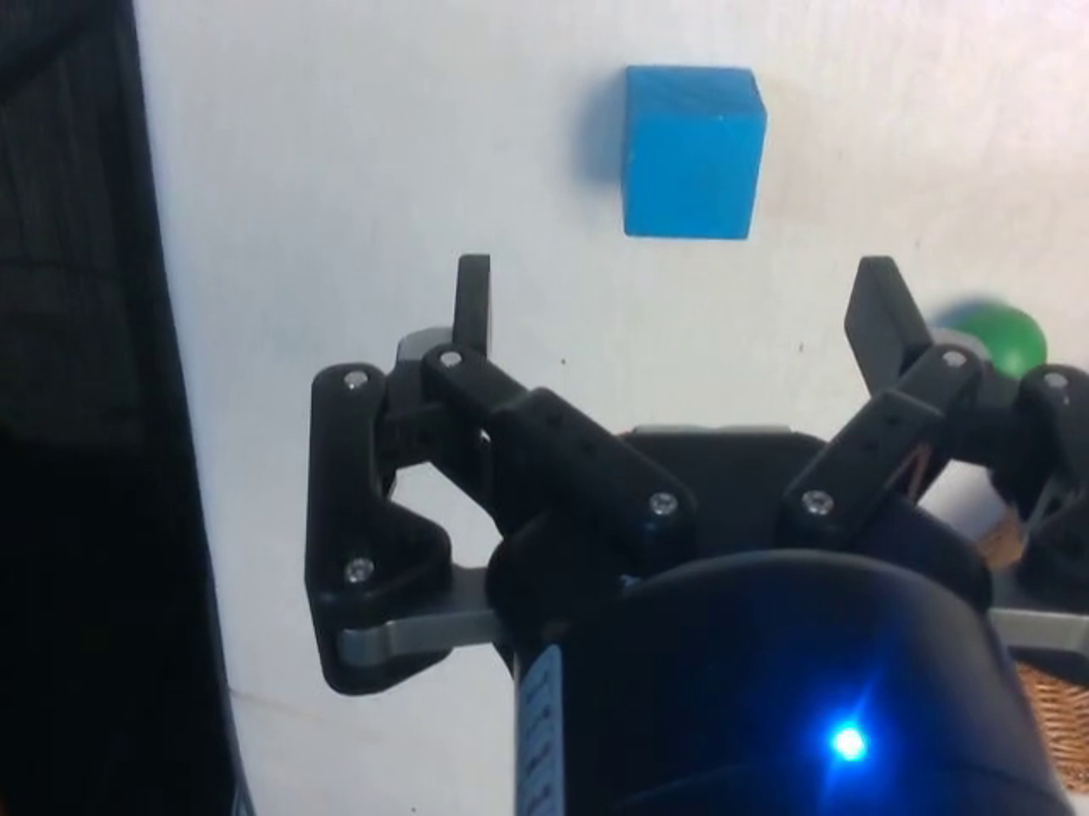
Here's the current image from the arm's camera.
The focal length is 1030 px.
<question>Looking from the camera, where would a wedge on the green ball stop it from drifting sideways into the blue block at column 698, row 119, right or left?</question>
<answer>Left</answer>
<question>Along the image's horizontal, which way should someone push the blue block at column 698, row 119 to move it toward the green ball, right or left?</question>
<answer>Right</answer>
